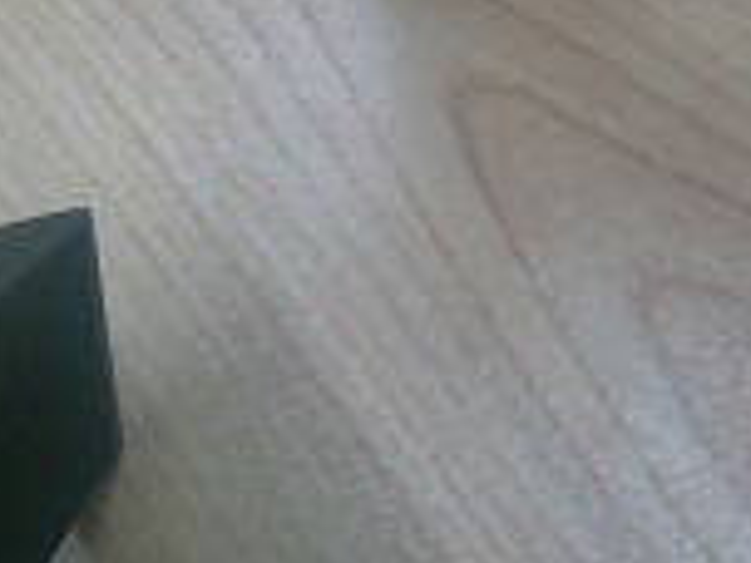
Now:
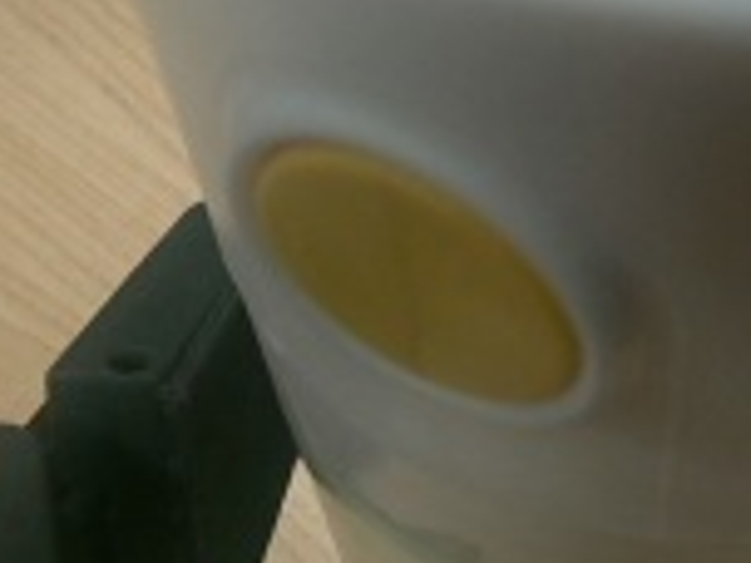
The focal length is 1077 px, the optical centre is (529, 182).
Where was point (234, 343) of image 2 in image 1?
out of view
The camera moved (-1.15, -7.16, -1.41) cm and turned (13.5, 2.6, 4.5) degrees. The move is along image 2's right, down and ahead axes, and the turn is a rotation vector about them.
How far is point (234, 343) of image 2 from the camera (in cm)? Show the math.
In image 1: out of view, so can't triangulate
Depth ~ 7.5 cm
